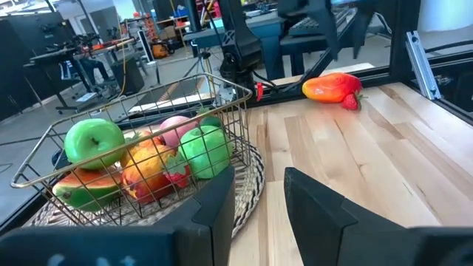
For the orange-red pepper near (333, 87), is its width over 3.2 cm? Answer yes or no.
yes
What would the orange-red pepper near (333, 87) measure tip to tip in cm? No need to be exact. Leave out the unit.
12
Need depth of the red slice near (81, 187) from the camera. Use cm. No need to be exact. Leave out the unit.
30
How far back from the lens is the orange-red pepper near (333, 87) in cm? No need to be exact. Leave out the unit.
50
